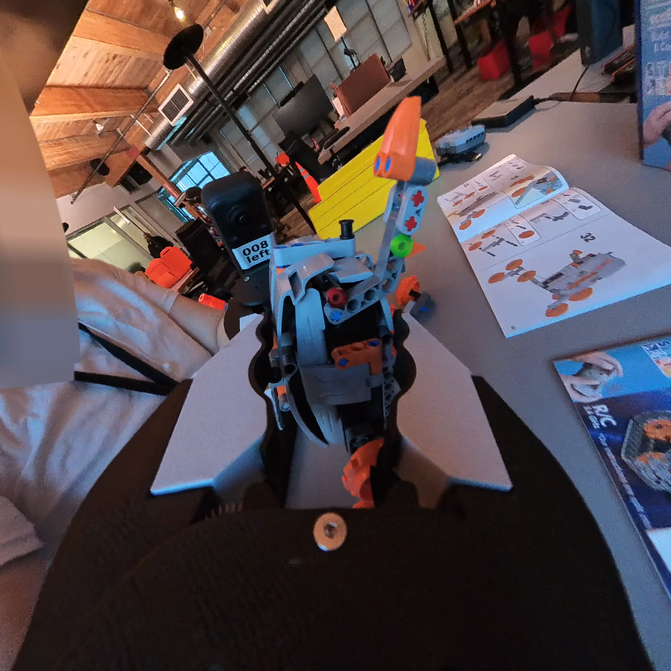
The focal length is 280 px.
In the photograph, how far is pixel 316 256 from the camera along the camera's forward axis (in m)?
0.121

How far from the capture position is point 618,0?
451 mm

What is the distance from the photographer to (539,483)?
0.061 metres

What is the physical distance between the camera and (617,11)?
0.458 meters

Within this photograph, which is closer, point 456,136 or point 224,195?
point 224,195

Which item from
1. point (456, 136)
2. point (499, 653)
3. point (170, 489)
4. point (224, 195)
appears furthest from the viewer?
point (456, 136)

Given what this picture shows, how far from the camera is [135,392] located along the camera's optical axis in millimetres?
384

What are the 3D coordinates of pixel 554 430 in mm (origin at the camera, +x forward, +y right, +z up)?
(181, 140, -61)

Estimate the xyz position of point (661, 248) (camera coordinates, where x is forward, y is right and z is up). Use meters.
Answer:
(0.216, 0.250, 0.067)

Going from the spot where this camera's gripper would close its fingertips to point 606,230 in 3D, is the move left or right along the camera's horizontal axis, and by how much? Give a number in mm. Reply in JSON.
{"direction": "right", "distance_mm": 247}

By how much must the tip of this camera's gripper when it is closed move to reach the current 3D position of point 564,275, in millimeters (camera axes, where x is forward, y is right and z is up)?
(98, 206, 40)

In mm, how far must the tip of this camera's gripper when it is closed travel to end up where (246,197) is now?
124

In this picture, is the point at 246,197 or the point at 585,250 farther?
the point at 585,250

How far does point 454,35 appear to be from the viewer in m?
4.965

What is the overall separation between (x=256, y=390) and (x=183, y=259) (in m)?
3.485

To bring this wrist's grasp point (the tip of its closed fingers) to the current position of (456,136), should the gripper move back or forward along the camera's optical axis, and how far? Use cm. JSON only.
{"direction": "forward", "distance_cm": 39.9}

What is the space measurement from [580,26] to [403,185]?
745 mm

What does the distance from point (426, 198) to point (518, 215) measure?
32.2 centimetres

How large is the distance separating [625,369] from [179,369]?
0.505m

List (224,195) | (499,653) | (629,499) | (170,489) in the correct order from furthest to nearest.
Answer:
(224,195) → (629,499) → (170,489) → (499,653)

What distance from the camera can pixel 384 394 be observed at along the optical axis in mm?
149

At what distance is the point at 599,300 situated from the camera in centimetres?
21.8

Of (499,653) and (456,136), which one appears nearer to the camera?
(499,653)

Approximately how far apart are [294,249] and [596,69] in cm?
71.7

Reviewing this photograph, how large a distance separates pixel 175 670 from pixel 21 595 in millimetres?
378

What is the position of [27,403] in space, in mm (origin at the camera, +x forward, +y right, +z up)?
(307, -336, -74)

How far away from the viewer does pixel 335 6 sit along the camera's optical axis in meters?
4.803
